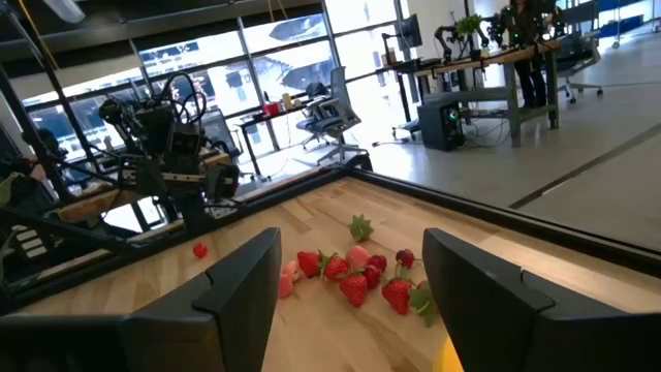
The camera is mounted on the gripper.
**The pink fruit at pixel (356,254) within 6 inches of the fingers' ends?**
No.

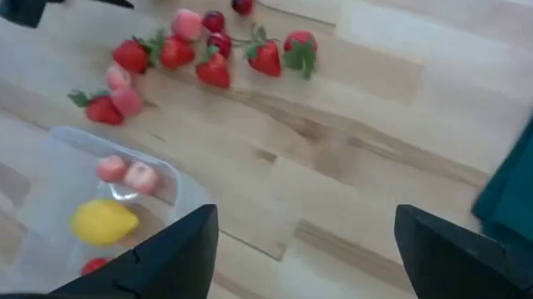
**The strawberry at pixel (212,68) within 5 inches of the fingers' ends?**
No.

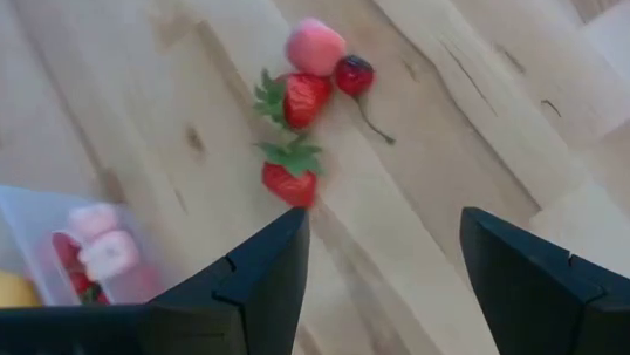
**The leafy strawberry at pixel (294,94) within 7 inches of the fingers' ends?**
Yes.

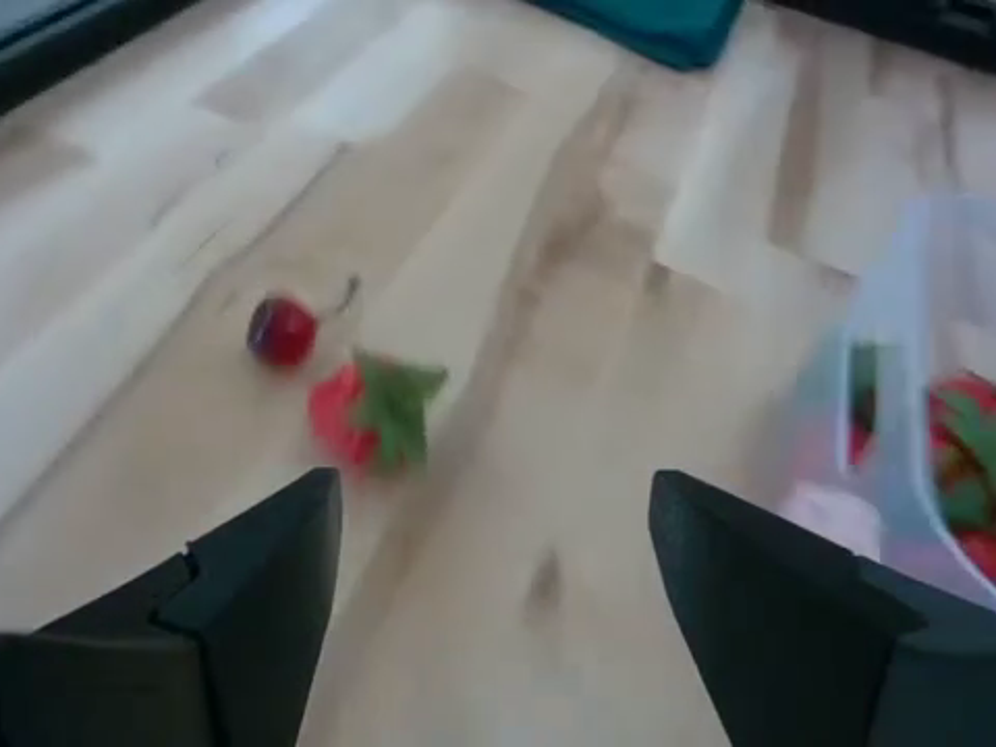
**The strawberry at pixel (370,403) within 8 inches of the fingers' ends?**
Yes.

